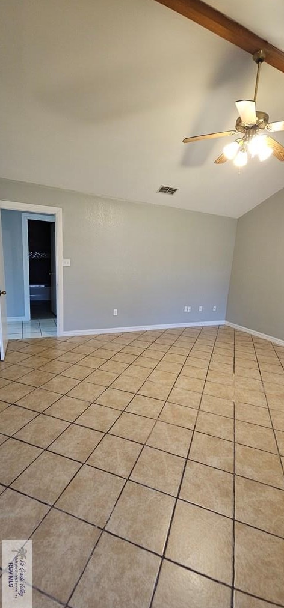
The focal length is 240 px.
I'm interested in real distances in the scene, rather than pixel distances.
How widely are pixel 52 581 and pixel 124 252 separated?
372cm

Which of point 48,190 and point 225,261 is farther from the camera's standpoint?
point 225,261

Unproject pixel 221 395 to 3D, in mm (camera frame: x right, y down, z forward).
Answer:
(816, 933, 2455)

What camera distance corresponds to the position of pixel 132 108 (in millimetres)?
2346

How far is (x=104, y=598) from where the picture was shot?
94 centimetres

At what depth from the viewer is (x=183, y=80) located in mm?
2142

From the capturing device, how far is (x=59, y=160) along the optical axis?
9.83 ft

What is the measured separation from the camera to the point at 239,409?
2224mm

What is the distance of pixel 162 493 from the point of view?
1381mm

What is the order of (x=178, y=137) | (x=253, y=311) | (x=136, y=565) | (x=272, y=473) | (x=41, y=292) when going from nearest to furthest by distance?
(x=136, y=565) → (x=272, y=473) → (x=178, y=137) → (x=253, y=311) → (x=41, y=292)

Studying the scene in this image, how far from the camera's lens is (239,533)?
3.94ft

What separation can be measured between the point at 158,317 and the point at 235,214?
101 inches

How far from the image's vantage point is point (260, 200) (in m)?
4.41

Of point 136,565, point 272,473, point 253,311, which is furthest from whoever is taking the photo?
point 253,311

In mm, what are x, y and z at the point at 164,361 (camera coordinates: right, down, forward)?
(297, 765, 3159)

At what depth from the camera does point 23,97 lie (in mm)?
2167

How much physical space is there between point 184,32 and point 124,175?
167cm

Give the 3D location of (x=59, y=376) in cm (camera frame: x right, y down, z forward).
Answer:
(-90, 80, 264)

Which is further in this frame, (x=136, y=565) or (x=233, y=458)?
(x=233, y=458)

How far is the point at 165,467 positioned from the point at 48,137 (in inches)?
130

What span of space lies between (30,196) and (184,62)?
241 cm

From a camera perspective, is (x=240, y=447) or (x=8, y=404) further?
(x=8, y=404)

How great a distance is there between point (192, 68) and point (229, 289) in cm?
383
